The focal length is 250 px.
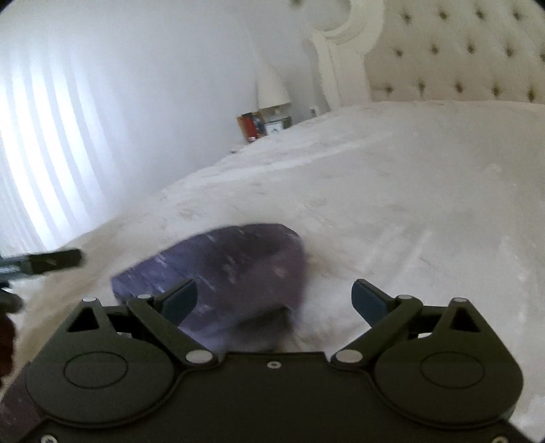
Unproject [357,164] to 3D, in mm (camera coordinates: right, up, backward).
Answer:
(145, 116, -435)

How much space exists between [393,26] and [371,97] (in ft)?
1.07

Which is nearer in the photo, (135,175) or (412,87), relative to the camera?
(412,87)

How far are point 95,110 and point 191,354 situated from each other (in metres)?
1.44

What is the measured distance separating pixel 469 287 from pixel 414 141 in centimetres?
38.4

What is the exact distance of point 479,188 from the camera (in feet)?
0.88

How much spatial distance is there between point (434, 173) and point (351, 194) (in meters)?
0.14

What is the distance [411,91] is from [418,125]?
1.214ft

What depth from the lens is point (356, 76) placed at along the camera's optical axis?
884 millimetres

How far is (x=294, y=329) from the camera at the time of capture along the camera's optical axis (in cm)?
18.3

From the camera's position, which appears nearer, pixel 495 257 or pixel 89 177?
pixel 495 257

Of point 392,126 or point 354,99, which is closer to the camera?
point 392,126

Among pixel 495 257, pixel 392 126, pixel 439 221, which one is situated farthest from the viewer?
pixel 392 126

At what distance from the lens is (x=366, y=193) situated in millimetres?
342

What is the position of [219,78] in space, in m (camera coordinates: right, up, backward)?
(-0.338, 0.873, -1.274)

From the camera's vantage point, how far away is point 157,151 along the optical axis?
123.5 centimetres

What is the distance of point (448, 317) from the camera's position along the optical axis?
0.07 metres

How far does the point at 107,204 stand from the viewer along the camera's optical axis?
114.6cm

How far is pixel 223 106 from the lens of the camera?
135.0cm

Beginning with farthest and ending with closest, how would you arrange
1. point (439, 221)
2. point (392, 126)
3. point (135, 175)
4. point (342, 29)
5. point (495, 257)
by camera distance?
point (135, 175)
point (342, 29)
point (392, 126)
point (439, 221)
point (495, 257)

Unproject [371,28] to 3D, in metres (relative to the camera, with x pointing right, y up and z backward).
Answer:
(0.355, 0.756, -0.694)

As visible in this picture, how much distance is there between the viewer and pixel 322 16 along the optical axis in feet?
2.76

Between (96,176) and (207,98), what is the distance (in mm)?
758
